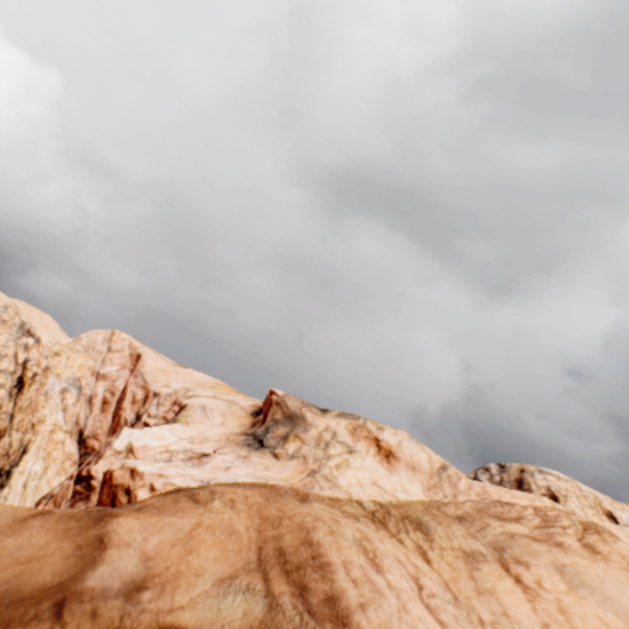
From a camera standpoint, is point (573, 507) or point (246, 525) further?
point (573, 507)

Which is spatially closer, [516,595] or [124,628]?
[124,628]

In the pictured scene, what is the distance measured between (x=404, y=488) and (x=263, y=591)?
3228cm

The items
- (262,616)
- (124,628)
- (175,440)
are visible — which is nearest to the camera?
(124,628)

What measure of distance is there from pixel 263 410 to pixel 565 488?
67357 millimetres

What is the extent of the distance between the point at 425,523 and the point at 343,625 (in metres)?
5.20

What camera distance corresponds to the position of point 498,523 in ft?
32.6

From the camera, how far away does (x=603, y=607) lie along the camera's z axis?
774cm

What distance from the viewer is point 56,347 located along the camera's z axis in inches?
1854

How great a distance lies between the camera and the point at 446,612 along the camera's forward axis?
6.69 metres

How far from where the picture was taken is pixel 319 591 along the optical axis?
5.97 m

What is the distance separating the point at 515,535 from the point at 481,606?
7.50 feet

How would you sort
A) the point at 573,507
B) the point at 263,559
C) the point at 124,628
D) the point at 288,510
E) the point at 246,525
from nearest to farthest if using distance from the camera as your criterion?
the point at 124,628
the point at 263,559
the point at 246,525
the point at 288,510
the point at 573,507

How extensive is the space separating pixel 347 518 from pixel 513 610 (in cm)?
279

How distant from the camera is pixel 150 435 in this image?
113 ft

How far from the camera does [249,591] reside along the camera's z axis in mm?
5631

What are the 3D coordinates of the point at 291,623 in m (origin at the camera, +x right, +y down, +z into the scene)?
(-0.28, 3.36, 5.32)

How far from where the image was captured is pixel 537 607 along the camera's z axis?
7504 millimetres

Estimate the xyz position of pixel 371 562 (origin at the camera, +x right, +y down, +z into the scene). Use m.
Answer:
(0.77, 3.54, 7.05)

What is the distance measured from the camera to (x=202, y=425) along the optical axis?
127 feet

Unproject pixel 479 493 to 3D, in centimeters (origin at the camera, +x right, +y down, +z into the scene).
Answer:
(1197, 1312, 3663)

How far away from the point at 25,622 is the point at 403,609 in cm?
431

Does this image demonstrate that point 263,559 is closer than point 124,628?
No
